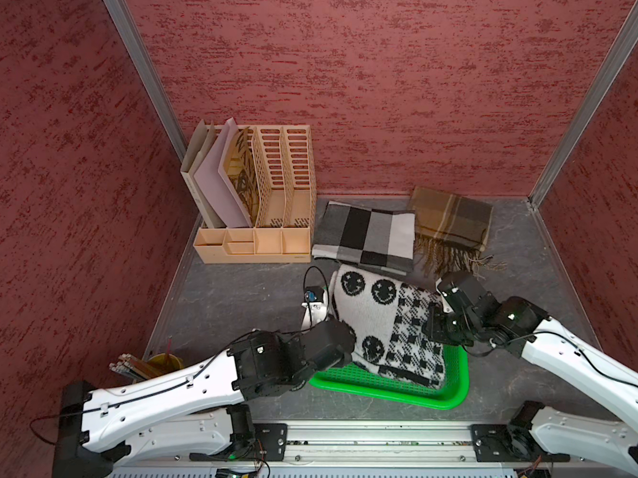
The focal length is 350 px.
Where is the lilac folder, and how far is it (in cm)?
(222, 200), 99.0 cm
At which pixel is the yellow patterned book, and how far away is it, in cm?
(239, 170), 100.9 cm
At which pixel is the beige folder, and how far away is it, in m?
(210, 219), 0.993 m
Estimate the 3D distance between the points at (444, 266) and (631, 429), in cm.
59.1
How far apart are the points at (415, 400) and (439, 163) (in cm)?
73.9
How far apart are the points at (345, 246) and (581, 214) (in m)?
0.714
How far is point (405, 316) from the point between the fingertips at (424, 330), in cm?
5.2
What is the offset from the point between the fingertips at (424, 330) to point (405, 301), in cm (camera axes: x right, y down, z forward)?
-3.9, -5.8, 2.9
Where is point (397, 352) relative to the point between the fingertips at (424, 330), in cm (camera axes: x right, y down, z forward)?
-6.5, 4.2, -1.8
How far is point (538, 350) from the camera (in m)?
0.496
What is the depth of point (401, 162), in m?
1.159
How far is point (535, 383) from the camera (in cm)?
84.1
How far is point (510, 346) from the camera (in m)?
0.532
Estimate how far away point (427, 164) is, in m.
1.161
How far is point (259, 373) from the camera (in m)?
0.468
